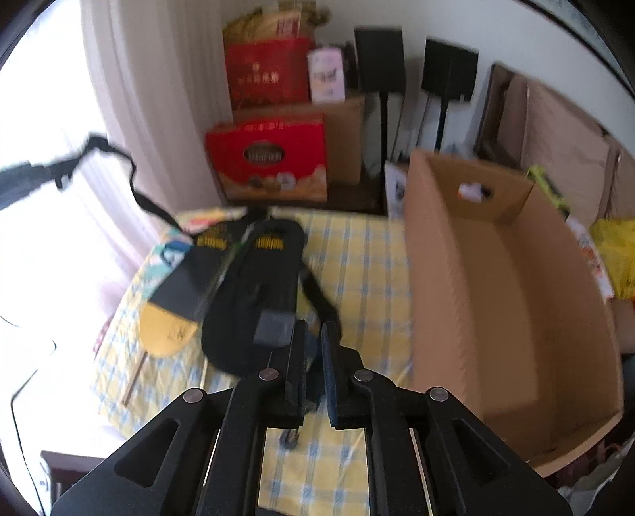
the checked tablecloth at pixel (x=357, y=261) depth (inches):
12.5
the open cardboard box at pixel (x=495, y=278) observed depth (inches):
10.8
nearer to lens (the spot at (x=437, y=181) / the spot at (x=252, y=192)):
spot at (x=437, y=181)
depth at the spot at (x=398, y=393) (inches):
2.9
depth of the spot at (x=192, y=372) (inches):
9.2
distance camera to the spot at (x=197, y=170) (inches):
19.5
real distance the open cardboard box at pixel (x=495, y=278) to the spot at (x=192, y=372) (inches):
16.2
